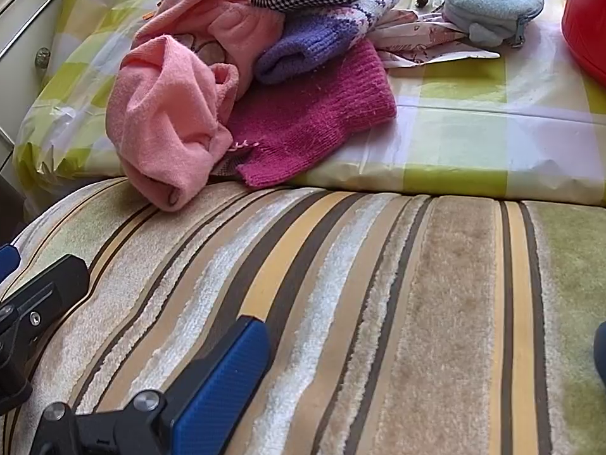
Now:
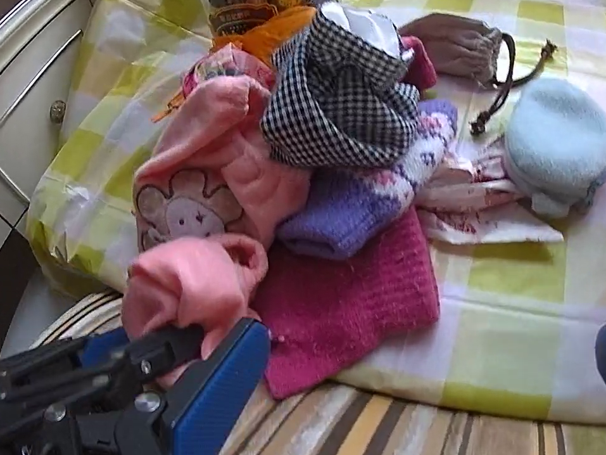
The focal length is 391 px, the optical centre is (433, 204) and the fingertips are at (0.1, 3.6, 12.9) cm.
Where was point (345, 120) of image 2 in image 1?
out of view
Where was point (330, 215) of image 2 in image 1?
[301, 35]
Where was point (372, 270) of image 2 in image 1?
[335, 84]
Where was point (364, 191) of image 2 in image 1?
[328, 20]
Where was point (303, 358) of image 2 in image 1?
[275, 160]
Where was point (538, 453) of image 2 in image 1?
[500, 209]
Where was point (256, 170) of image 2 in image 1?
[239, 16]
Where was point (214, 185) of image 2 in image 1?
[201, 42]
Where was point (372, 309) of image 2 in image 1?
[337, 109]
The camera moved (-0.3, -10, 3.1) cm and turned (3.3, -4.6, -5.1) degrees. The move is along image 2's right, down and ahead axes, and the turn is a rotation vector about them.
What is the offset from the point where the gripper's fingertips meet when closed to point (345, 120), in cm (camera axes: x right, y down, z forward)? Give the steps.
In image 1: out of view, so can't triangulate
Depth ≈ 18.8 cm
Right of the camera ≈ -4.3 cm
Down from the camera ≈ -4.2 cm
Offset = (right, down, depth) - fingertips = (-4.3, -4.2, 18.8) - (0.1, 3.6, 12.9) = (-4.4, -7.8, 5.9) cm
Would the fingertips close on that exact spot? no
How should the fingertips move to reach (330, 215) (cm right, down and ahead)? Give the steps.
In image 1: (301, 35)
Lens distortion: too large to triangulate
Depth ≈ 18.9 cm
Right of the camera = (x - centre x) * depth / focal length = (330 - 433) * 18.9 / 391 = -5.0 cm
Down from the camera = (y - centre y) * depth / focal length = (215 - 204) * 18.9 / 391 = 0.5 cm
Offset = (right, down, depth) - fingertips = (-5.0, 0.5, 18.9) - (0.1, 3.6, 12.9) = (-5.1, -3.1, 6.0) cm
Would the fingertips close on that exact spot? no
